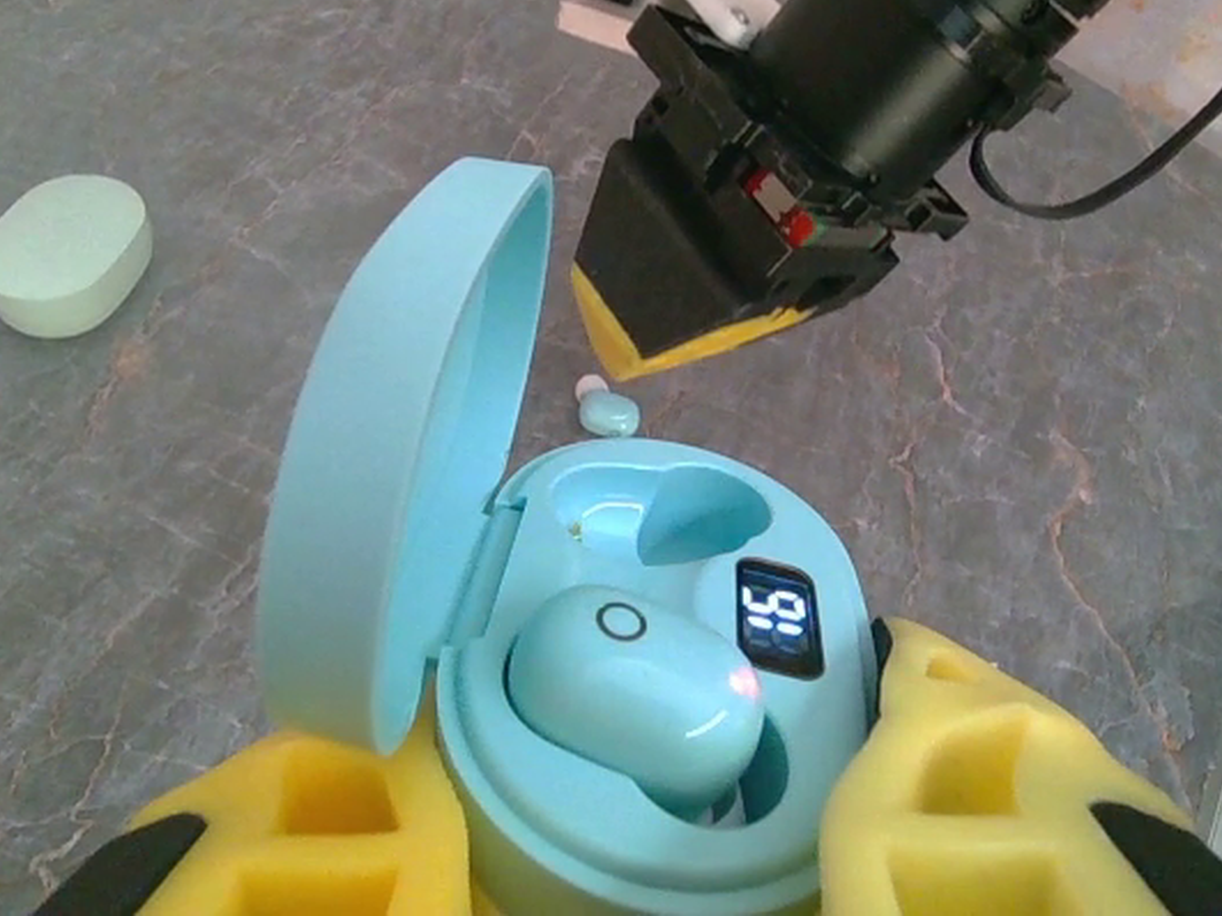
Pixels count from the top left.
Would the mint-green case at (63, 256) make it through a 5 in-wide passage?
Yep
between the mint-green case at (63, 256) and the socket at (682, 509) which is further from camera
The mint-green case
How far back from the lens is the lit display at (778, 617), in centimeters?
Approx. 8.7 cm
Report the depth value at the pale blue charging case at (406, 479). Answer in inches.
Approx. 2.3 in
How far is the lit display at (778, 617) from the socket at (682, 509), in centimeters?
Approx. 2.4 cm
